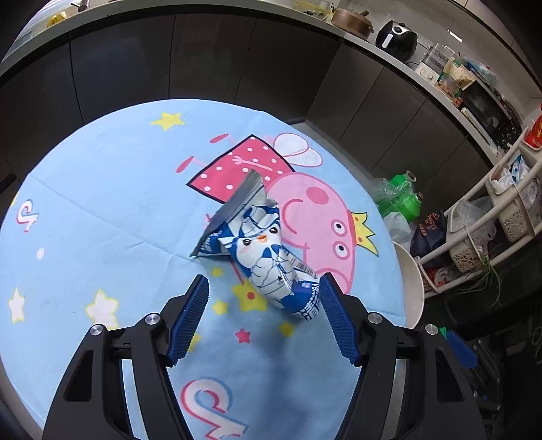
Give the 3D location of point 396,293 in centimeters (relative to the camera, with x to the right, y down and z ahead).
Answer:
(15.6, 7.9, 20.5)

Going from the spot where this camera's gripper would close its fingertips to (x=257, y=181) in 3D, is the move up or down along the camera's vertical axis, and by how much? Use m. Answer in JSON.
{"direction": "up", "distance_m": 0.069}

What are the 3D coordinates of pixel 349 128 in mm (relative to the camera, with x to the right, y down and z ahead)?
(554, -660, 1194)

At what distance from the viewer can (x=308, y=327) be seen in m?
0.167

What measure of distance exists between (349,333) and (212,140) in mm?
260

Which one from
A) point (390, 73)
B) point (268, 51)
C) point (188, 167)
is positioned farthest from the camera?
point (390, 73)

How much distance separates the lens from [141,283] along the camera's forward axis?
0.486 ft

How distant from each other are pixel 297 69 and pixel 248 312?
1.216 meters

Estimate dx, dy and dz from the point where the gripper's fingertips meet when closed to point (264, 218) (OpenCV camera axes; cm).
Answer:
(-0.1, -4.1, 2.0)

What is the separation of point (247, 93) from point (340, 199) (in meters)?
0.890

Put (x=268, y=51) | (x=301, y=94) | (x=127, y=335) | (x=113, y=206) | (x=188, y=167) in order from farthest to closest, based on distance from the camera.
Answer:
(x=301, y=94) → (x=268, y=51) → (x=188, y=167) → (x=113, y=206) → (x=127, y=335)

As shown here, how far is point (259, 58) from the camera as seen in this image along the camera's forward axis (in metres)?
0.708

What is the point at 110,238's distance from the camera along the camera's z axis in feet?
0.515

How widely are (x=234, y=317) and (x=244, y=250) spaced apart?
0.207 ft

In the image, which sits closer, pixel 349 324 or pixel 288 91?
pixel 349 324

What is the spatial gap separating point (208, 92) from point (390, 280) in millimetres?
897

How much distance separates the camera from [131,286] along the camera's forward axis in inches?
5.68

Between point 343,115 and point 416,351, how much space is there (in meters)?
1.441

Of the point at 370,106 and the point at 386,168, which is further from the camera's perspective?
the point at 386,168

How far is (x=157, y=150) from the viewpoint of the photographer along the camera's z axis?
0.221m

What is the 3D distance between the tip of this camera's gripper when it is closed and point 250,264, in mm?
15

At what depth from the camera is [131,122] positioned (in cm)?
23.7

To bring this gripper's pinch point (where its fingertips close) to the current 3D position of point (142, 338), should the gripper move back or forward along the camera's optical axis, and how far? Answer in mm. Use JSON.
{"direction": "back", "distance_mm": 71}

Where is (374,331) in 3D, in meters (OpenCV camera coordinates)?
(0.042, 0.040, 0.065)

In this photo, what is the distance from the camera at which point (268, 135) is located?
0.282 m

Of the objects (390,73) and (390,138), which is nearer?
(390,73)

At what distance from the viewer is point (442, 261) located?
0.698 metres
